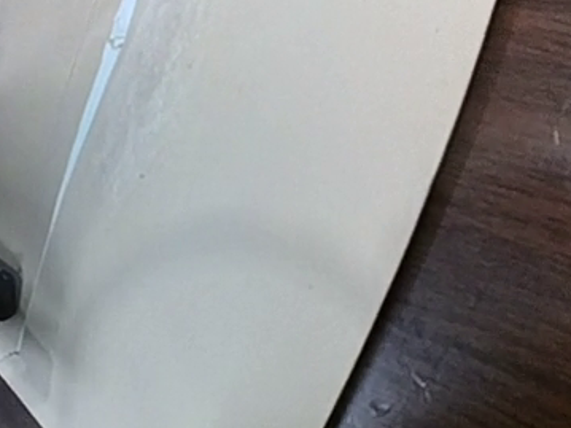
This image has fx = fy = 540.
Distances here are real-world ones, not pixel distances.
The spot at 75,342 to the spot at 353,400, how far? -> That's roughly 7.8 cm.
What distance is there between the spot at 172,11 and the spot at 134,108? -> It's about 2.6 cm.
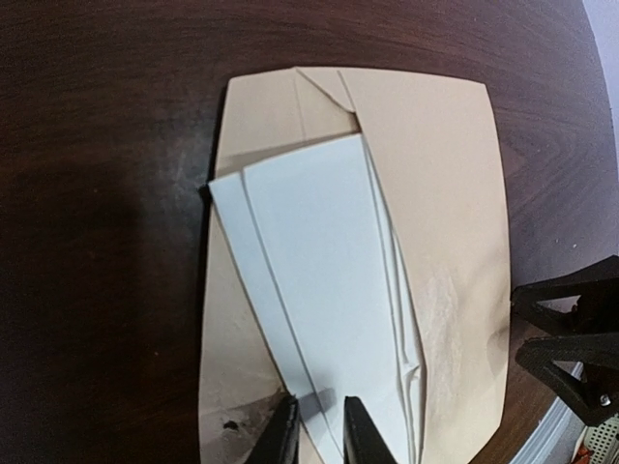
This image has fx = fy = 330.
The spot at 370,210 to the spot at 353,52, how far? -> That's roughly 5.4 cm.
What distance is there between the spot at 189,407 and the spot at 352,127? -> It's about 9.6 cm.
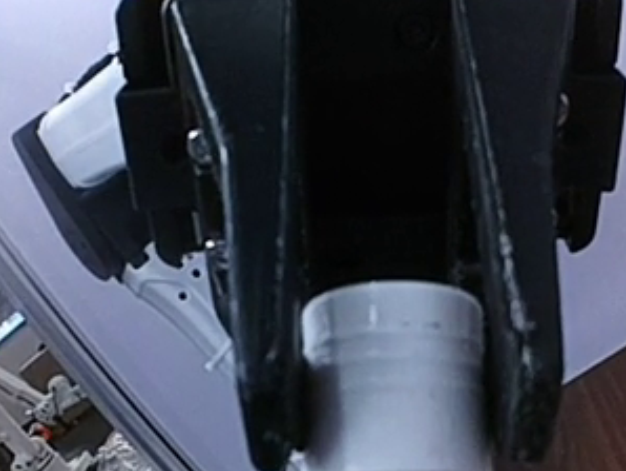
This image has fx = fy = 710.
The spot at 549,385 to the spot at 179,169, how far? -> That's roughly 10.2 cm.
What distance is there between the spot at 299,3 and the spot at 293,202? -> It's about 5.5 cm.
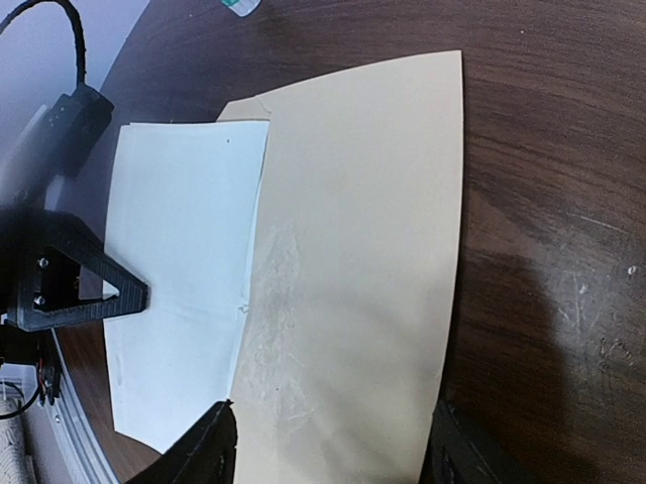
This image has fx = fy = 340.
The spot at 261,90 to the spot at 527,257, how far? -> That's roughly 15.7 cm.
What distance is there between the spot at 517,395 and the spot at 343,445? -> It's about 6.3 cm.
